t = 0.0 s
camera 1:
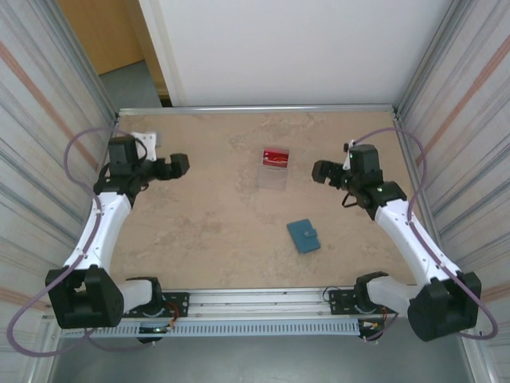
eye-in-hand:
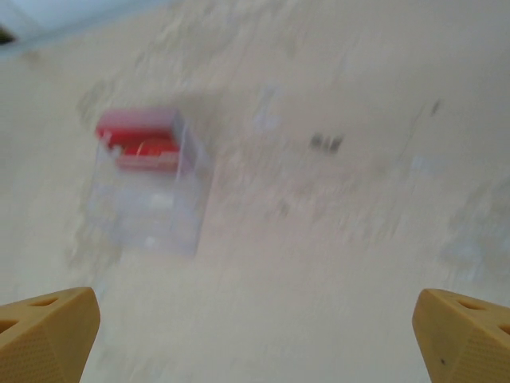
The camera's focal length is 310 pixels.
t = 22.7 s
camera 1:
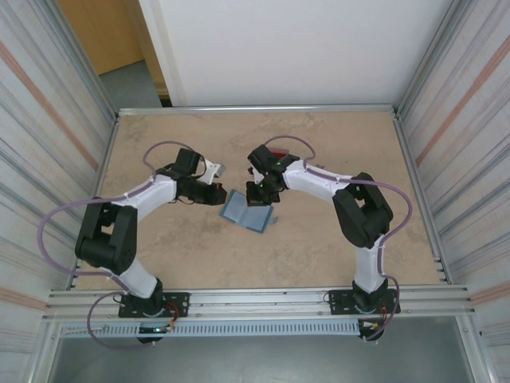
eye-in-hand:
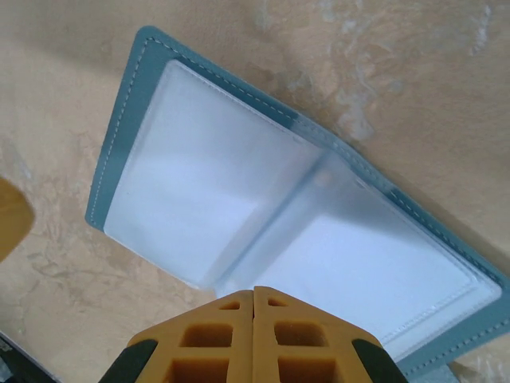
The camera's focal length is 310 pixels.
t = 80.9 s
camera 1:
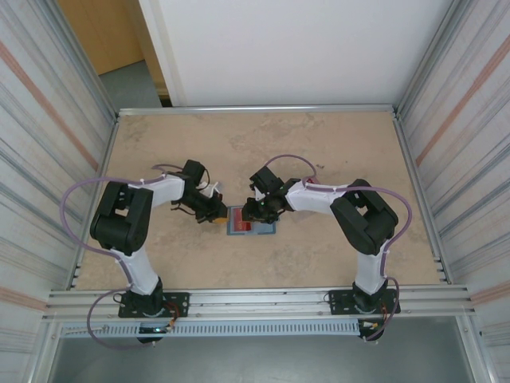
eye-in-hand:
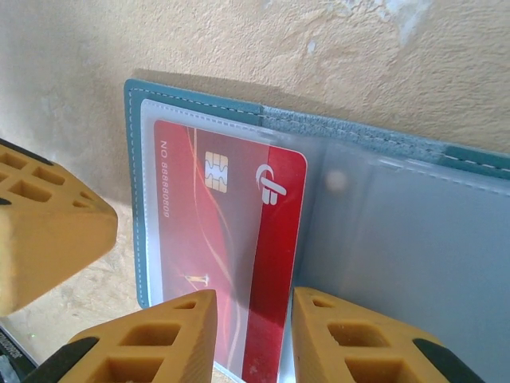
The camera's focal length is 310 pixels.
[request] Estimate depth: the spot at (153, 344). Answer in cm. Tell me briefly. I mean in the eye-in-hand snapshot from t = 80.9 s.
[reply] Its depth is about 7.4 centimeters.
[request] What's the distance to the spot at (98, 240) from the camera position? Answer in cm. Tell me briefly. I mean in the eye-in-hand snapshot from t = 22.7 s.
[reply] About 20.4 centimeters from the camera.
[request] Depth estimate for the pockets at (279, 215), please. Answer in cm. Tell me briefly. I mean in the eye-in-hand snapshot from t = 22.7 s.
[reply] The camera is 12.7 centimeters from the pockets at (279, 215).
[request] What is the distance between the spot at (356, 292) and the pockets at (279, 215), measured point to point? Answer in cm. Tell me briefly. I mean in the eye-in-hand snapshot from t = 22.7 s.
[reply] Roughly 4.2 centimeters in a straight line.
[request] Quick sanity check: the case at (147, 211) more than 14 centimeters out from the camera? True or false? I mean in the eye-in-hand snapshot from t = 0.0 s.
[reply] True.
